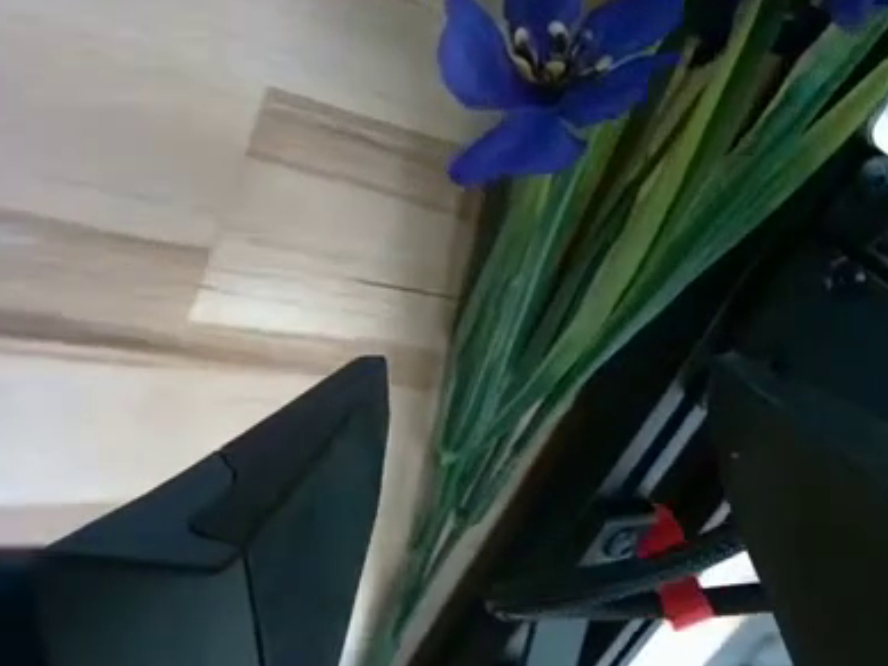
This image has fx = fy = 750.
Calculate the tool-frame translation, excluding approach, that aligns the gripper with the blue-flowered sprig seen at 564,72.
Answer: 0.001 meters to the left; 0.044 meters up
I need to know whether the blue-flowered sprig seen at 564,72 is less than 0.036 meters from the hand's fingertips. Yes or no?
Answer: no
